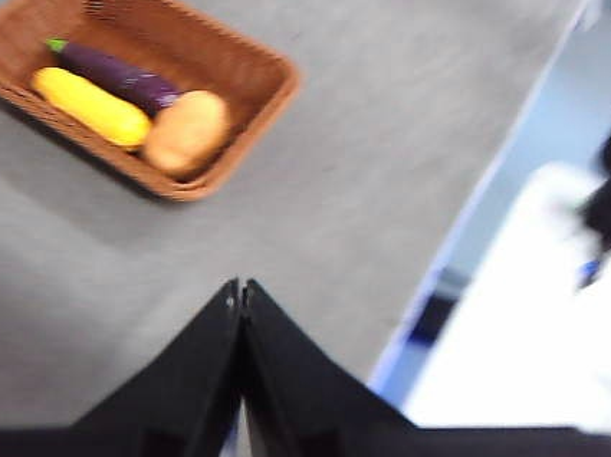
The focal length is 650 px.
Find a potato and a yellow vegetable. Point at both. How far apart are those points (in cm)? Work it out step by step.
Potato: pixel (189, 134), depth ~ 57.9 cm
Yellow vegetable: pixel (91, 107), depth ~ 60.1 cm
Gap across the image ~ 9.5 cm
Depth gap = 60.1 - 57.9 = 2.2 cm
Distance = sqrt(gap across the image**2 + depth gap**2) = sqrt(9.5**2 + 2.2**2) = 9.8 cm
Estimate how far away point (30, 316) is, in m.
0.541
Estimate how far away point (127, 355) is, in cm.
52.6
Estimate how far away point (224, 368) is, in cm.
10.1
